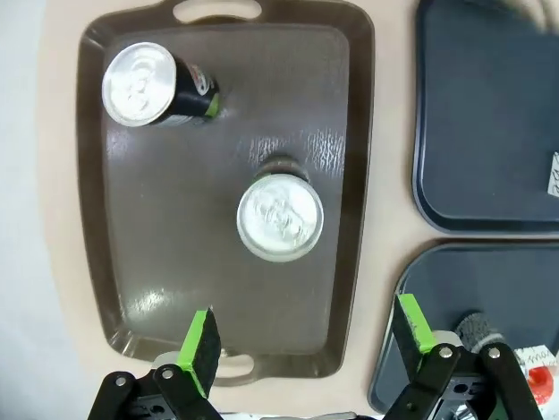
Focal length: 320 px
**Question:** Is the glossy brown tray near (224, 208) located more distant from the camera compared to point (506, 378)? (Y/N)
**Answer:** Y

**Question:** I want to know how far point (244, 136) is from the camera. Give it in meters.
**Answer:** about 0.297 meters

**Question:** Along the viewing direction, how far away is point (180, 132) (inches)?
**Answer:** about 11.7 inches

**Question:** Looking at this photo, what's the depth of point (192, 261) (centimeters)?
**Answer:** about 33.3 centimeters

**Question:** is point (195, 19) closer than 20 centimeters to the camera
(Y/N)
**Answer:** N

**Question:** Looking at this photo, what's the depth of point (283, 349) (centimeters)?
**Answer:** about 36.0 centimeters

